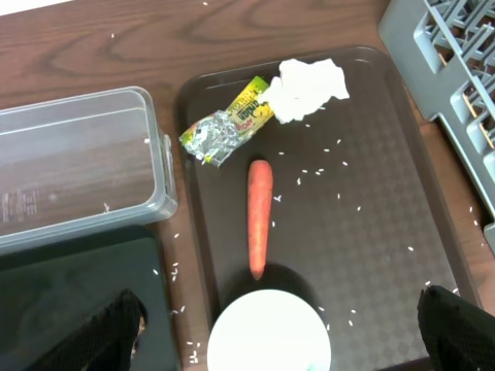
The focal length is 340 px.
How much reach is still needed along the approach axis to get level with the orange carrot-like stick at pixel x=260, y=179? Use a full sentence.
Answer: Moving straight along its axis, the tool tip reaches the level of the orange carrot-like stick at pixel x=260, y=179 after 28.1 cm.
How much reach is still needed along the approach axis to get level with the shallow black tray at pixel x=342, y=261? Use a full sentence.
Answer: Moving straight along its axis, the tool tip reaches the level of the shallow black tray at pixel x=342, y=261 after 24.3 cm.
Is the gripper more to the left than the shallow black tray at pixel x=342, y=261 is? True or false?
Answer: True
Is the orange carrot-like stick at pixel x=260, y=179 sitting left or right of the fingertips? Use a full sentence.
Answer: Relative to my fingers, the orange carrot-like stick at pixel x=260, y=179 is on my left.
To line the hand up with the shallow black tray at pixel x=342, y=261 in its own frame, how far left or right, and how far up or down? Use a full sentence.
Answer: To line the gripper up with the shallow black tray at pixel x=342, y=261 in its own frame, it should move 7.4 cm to the right and 18.0 cm down.
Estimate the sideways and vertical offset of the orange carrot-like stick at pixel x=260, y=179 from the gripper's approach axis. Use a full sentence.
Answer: The in-plane displacement from the gripper axis to the orange carrot-like stick at pixel x=260, y=179 amounts to 2.3 cm to the left and 9.2 cm down.
